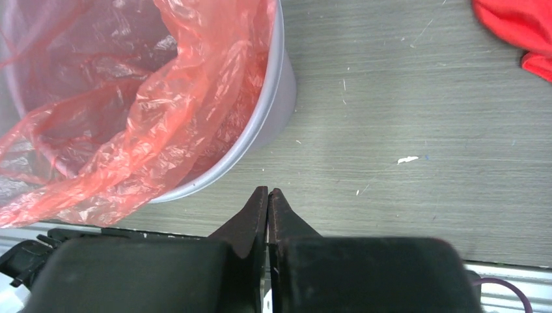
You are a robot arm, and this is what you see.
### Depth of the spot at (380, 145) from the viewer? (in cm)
43.9 cm

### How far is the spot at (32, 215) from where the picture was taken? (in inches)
7.7 in

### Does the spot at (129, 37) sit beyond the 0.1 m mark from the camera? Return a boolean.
True

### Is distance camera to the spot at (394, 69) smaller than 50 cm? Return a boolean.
True

